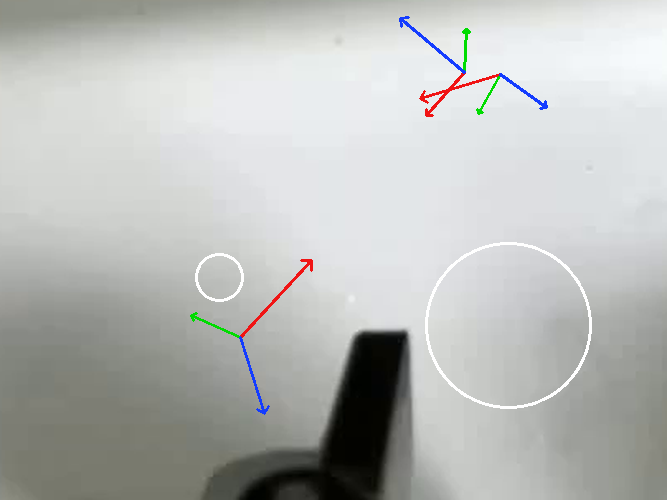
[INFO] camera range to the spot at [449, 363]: 34.3 centimetres
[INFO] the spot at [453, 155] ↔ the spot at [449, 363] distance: 6.4 centimetres
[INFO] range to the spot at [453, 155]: 31.5 centimetres
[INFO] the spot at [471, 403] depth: 34.9 centimetres
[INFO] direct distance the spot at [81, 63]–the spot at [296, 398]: 10.9 centimetres
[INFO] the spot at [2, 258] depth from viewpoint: 32.6 centimetres
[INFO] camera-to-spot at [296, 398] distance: 34.7 centimetres
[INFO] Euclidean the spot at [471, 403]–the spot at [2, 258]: 13.3 centimetres
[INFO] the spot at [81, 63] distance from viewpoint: 30.4 centimetres
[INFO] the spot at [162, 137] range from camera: 31.2 centimetres
